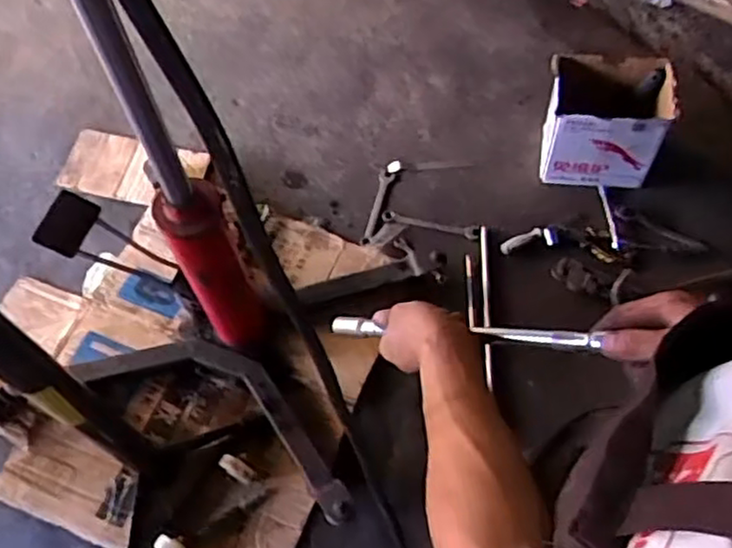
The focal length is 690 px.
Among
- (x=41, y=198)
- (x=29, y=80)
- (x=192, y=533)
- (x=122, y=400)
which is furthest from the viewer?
(x=29, y=80)

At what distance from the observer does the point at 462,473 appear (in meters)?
0.46

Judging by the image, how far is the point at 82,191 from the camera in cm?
191.2

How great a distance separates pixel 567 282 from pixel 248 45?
1211 mm

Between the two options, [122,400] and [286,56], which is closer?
[122,400]

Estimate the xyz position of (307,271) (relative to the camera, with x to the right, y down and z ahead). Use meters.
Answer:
(-0.142, -0.005, 1.685)

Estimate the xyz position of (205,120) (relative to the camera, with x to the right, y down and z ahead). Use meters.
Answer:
(-0.062, -0.059, 0.268)

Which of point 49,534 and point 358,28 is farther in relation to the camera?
point 358,28

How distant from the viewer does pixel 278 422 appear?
1486 mm

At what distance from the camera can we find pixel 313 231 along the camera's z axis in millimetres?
1793

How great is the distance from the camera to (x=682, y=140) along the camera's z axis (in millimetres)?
1811

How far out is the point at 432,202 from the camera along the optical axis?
5.843 feet

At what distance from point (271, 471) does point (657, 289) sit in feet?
3.13

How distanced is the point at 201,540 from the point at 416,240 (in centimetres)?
82.9

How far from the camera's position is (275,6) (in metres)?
2.17

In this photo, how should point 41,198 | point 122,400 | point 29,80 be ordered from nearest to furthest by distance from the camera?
point 122,400
point 41,198
point 29,80

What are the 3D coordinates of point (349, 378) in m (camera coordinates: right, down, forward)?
(-0.038, 0.234, 1.552)

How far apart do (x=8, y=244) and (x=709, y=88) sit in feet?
6.39

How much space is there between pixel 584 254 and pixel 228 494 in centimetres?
98.0

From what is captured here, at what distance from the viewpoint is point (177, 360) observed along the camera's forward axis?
1.58 metres

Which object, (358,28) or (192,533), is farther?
(358,28)

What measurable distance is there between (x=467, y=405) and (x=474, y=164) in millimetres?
1378

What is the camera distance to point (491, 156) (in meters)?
1.83
